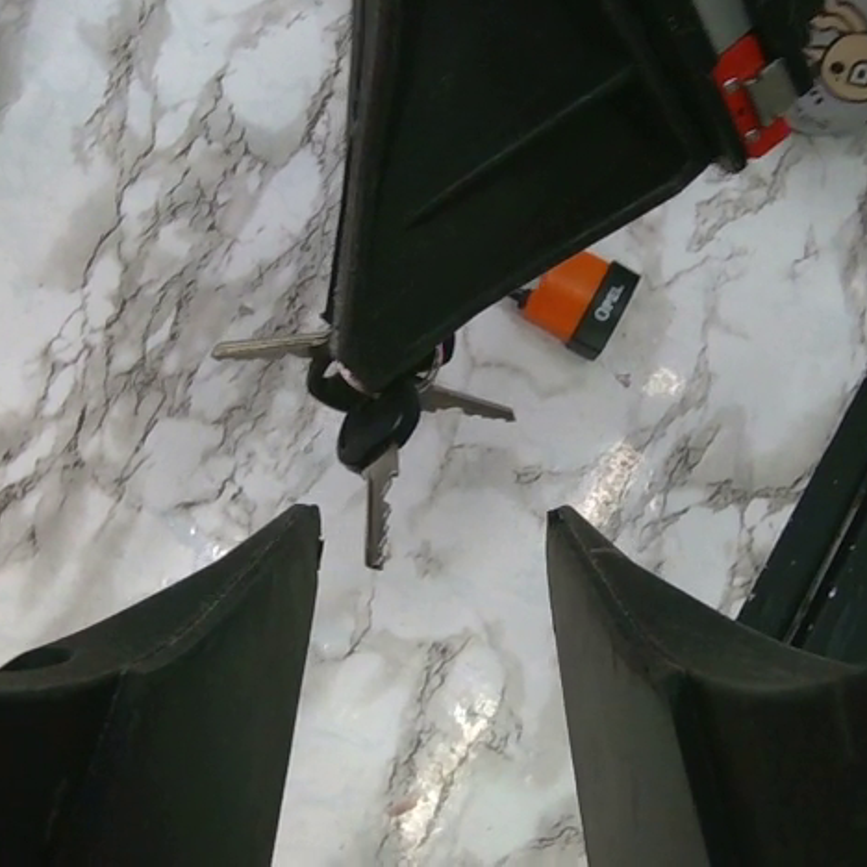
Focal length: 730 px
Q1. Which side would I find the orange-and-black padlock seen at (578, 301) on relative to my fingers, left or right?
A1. right

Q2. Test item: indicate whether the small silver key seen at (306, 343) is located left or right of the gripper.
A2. left

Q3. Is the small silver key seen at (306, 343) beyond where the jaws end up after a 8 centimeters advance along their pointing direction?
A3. no

